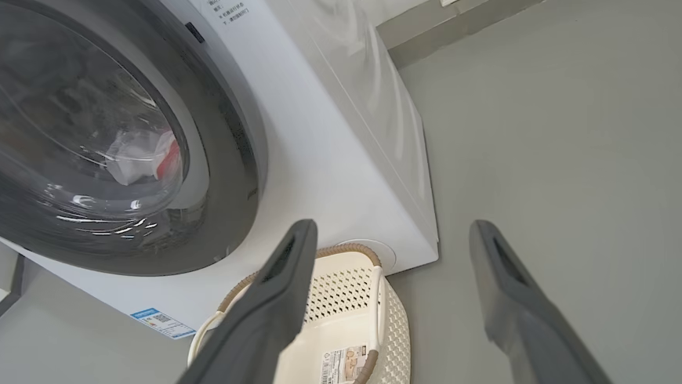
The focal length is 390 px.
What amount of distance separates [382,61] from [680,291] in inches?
23.88

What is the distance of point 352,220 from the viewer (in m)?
0.557

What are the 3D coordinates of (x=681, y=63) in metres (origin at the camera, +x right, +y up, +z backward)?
(0.619, 0.236, -0.636)

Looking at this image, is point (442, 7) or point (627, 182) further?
point (442, 7)

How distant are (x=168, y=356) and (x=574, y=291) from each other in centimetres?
81.9

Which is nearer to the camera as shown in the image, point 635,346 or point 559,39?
point 635,346

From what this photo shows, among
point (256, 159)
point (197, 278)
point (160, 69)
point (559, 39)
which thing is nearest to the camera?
point (160, 69)

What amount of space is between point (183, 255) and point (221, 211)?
0.122 meters

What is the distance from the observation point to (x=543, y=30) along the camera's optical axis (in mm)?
964

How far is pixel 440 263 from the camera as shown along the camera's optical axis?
2.090 feet

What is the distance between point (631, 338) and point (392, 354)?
0.933 feet

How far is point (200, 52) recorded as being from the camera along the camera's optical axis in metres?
0.365

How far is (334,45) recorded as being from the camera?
51.2cm

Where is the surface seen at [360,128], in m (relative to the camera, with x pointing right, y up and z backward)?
(0.024, 0.080, -0.487)

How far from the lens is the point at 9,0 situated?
1.212ft

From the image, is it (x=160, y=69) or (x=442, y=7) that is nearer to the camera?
(x=160, y=69)

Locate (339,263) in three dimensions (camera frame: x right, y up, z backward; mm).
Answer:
(-4, -111, -594)

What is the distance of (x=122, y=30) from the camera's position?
360 millimetres

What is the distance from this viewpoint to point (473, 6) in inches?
44.13

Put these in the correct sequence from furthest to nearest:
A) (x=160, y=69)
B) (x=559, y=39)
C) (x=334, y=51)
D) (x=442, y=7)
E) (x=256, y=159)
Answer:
(x=442, y=7) > (x=559, y=39) > (x=334, y=51) > (x=256, y=159) > (x=160, y=69)

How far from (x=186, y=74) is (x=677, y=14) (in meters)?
0.954

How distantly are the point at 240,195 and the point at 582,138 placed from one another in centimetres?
58.9

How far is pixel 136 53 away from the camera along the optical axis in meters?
0.373
